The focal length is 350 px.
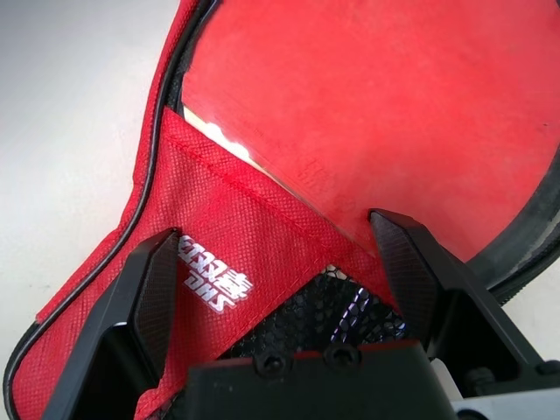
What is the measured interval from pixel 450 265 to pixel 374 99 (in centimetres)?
8.2

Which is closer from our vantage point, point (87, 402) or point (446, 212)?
point (87, 402)

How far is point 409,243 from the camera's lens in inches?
3.71

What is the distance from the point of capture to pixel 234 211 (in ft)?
0.431

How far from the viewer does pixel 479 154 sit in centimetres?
13.6

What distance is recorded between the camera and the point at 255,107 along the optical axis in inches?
5.64

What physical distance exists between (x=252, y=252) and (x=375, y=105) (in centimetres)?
7.8

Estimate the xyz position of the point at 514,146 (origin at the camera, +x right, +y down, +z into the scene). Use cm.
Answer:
(9.5, -2.5, 13.6)

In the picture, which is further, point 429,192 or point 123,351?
point 429,192

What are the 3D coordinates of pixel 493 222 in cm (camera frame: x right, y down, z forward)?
(8.4, 0.5, 13.2)

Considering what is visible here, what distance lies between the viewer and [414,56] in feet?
0.467

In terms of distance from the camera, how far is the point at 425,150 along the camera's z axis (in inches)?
5.43

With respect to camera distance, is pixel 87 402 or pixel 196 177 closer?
pixel 87 402

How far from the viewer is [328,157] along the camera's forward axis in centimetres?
13.9

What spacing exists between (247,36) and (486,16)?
3.85 inches

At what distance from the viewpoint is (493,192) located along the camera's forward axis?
0.134m

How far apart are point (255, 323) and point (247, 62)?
10.5 cm

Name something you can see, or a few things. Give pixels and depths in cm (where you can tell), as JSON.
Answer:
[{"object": "ping-pong paddle", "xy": [376, 106], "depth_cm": 14.1}, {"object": "unzipped red case", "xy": [65, 354]}]
